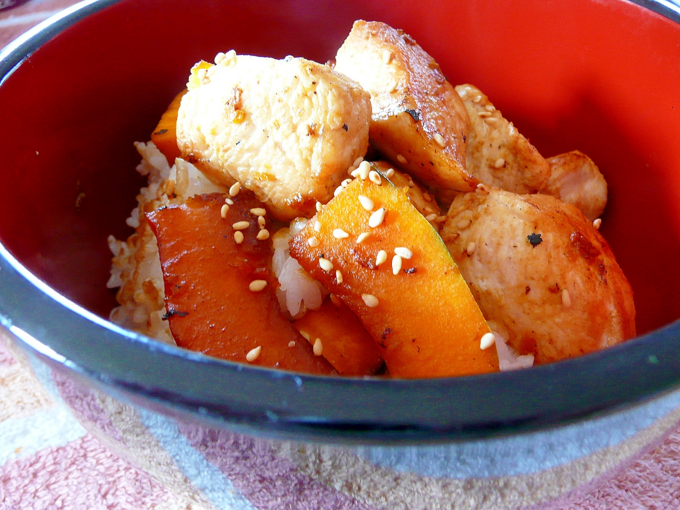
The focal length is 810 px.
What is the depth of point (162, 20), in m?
0.20
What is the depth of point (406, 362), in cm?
14.8
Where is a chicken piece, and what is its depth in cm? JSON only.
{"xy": [275, 128], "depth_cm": 16.0}
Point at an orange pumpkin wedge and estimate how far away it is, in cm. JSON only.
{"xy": [406, 298], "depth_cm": 14.8}
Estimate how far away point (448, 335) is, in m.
0.14
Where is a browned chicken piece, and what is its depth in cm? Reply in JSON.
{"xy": [539, 273], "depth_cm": 15.7}
